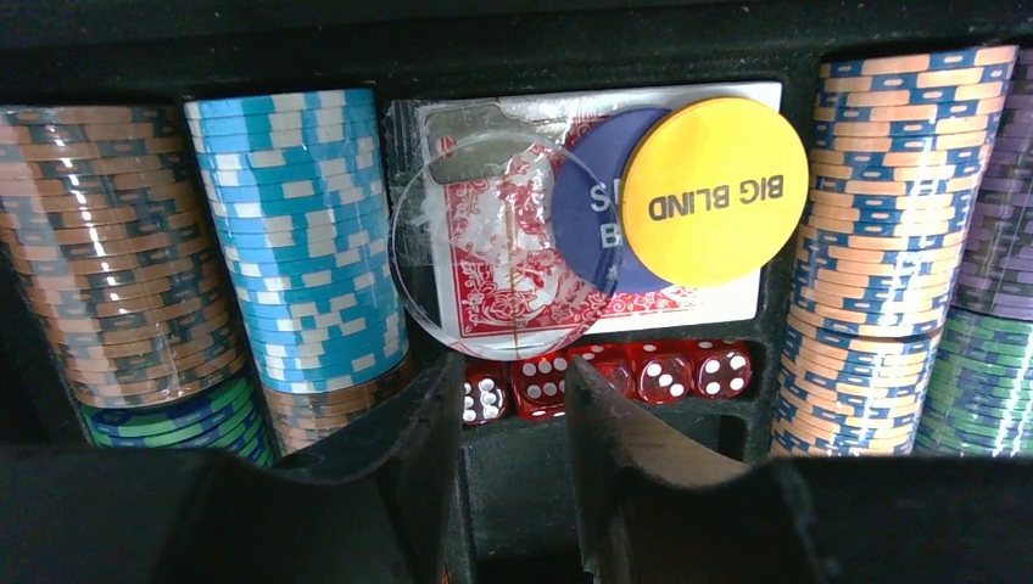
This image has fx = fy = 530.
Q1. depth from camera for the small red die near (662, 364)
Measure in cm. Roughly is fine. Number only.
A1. 16

